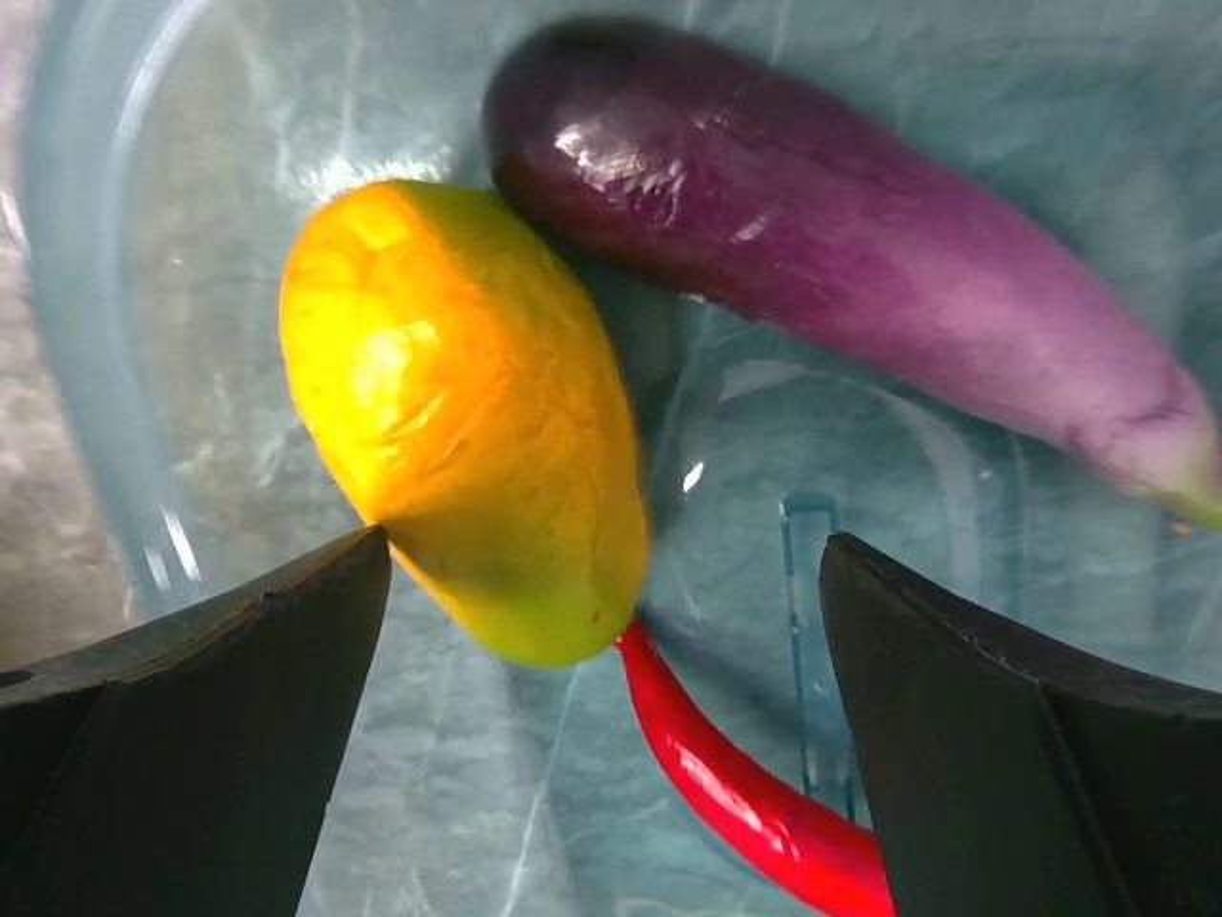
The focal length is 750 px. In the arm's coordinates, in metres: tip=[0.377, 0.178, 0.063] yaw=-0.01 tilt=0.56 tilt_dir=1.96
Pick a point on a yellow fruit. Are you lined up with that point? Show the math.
Yellow fruit: pixel (455, 386)
Spot straight below the gripper: (606, 535)
Error right in the picture ≈ -0.022 m
Error up in the picture ≈ 0.035 m
Picture right, in the arm's axes = (cos(yaw), sin(yaw)) = (cos(-0.01), sin(-0.01)) = (1.000, -0.010)
Picture up, in the arm's axes = (-sin(yaw), cos(yaw)) = (0.010, 1.000)
Move = error right · picture right + error up · picture up = -0.022 · (1.000, -0.010) + 0.035 · (0.010, 1.000) = (-0.022, 0.035) m
New position = tip + move = (0.377, 0.178) + (-0.022, 0.035) = (0.355, 0.213) m
Length of the move = √((-0.022)² + 0.035²) = 0.041 m
Lined up (within 0.02 m)? 0.041 ≥ 0.02, so no
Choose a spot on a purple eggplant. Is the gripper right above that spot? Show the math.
Purple eggplant: pixel (711, 172)
Spot straight below the gripper: (606, 535)
Error right in the picture ≈ 0.019 m
Error up in the picture ≈ 0.069 m
Picture right, in the arm's axes = (cos(yaw), sin(yaw)) = (cos(-0.01), sin(-0.01)) = (1.000, -0.010)
Picture up, in the arm's axes = (-sin(yaw), cos(yaw)) = (0.010, 1.000)
Move = error right · picture right + error up · picture up = 0.019 · (1.000, -0.010) + 0.069 · (0.010, 1.000) = (0.020, 0.069) m
New position = tip + move = (0.377, 0.178) + (0.020, 0.069) = (0.397, 0.247) m
Length of the move = √(0.020² + 0.069²) = 0.072 m
Lined up (within 0.02 m)? 0.072 ≥ 0.02, so no
